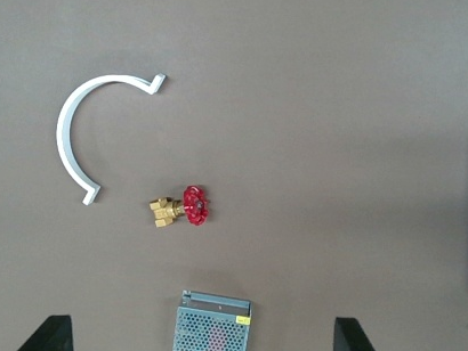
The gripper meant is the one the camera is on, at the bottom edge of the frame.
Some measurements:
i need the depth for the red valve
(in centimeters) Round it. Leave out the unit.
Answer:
57
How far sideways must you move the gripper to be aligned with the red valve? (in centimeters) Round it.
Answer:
4 to the left
